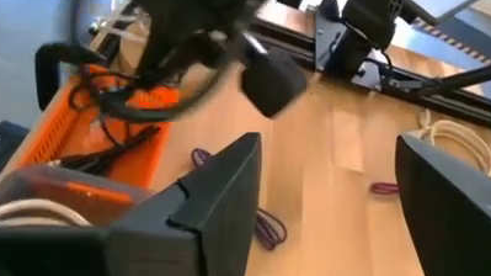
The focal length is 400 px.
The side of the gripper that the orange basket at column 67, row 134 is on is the left.
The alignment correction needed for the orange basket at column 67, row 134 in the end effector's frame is 0.258 m to the left and 0.149 m down.
